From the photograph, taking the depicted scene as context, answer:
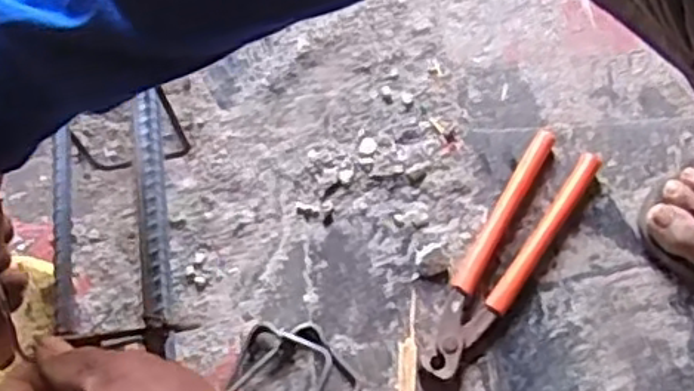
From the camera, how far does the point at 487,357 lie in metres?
0.643

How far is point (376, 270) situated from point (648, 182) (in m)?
0.244

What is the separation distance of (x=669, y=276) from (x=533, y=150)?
14.6 cm

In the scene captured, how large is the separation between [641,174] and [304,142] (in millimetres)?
287

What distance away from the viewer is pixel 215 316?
0.638 m

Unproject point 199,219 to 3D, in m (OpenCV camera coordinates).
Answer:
(-0.121, 0.020, 0.668)

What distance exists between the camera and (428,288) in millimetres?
657

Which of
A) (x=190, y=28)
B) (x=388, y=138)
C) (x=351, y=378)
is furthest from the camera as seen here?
(x=388, y=138)

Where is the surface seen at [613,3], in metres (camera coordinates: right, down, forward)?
(0.141, -0.102, 0.438)

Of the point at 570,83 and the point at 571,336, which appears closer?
the point at 571,336

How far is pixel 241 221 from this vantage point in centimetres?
67.0

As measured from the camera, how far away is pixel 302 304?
648 millimetres

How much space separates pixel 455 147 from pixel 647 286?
0.618 ft

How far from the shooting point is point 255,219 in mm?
669

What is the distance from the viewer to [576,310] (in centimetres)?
65.9

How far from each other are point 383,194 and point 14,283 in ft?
1.115

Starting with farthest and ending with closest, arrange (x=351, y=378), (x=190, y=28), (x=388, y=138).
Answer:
(x=388, y=138) → (x=351, y=378) → (x=190, y=28)

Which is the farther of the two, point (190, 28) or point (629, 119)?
point (629, 119)

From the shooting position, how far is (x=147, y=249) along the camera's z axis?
422 mm

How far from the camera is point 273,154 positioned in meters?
0.692

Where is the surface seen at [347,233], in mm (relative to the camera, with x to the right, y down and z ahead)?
(0, 30, 672)

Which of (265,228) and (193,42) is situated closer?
(193,42)

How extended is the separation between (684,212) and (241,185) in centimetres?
35.6
